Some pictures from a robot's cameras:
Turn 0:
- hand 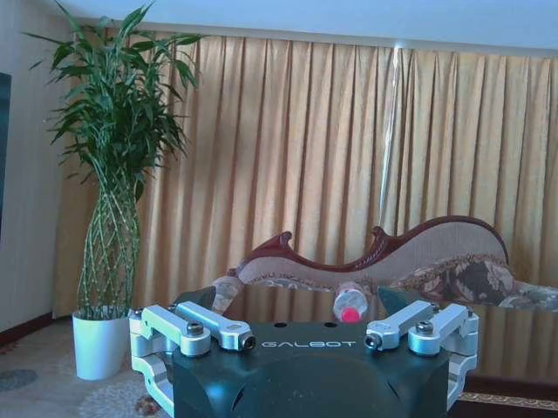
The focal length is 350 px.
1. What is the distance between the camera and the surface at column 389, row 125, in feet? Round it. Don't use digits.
Nine feet
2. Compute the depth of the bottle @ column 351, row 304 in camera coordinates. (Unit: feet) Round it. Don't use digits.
Two feet
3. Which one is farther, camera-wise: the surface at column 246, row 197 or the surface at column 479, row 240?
The surface at column 246, row 197
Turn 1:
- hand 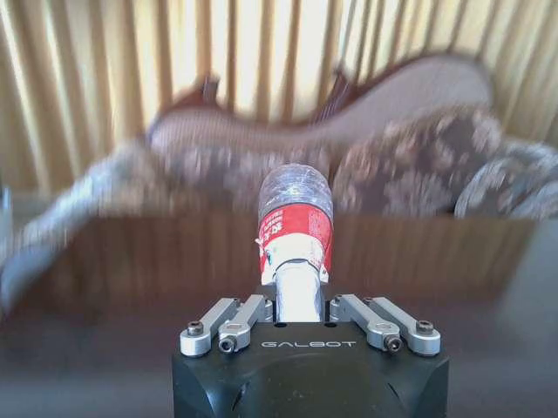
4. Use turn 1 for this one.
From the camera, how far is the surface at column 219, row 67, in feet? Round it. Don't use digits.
Six feet
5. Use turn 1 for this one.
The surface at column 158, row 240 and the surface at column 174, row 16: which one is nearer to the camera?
The surface at column 158, row 240
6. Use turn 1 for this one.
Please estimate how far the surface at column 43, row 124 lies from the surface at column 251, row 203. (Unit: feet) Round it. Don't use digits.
Five feet
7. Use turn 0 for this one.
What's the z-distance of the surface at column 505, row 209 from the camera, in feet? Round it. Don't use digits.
Nine feet
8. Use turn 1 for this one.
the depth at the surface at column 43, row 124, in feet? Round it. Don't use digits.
Six feet
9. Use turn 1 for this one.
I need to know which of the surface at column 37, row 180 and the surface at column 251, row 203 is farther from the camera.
The surface at column 37, row 180
